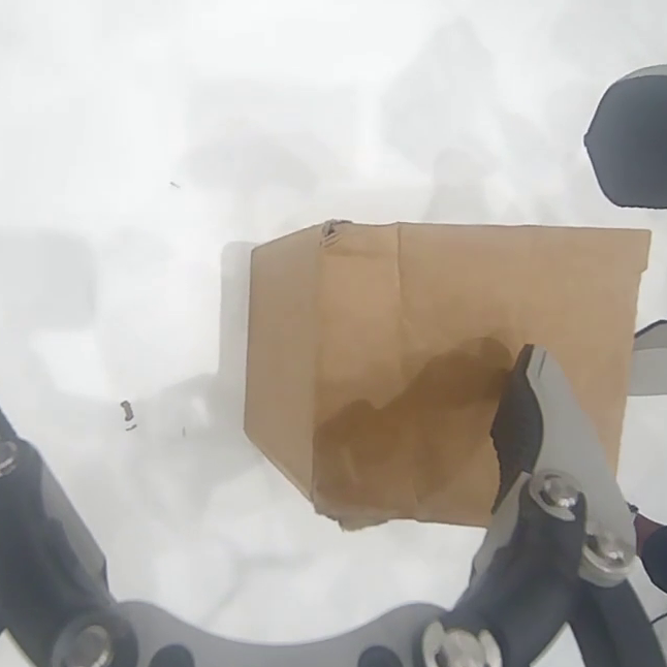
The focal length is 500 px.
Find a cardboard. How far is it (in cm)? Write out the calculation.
Location: (385, 340)
Opposite edges: (442, 521), (449, 225)
Span in the image = √((449 − 442)² + (521 − 225)²) = 296 px
Physical span ≈ 8.1 cm
Distance = focal length × physical span / span in the image = 500 × 8.1 / 296 = 13.7 cm
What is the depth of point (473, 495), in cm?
13.4
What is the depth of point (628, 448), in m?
0.283
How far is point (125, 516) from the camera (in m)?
0.196
